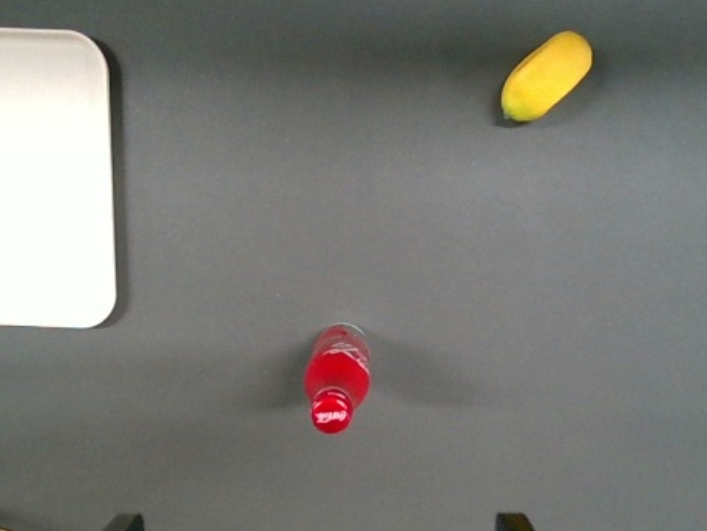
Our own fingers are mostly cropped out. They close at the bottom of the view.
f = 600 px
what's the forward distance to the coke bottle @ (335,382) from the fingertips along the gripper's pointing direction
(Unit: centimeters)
Close to 27.3 cm.
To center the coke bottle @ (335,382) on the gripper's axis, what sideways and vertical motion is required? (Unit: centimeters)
Go 0.3 cm left and 2.6 cm down.
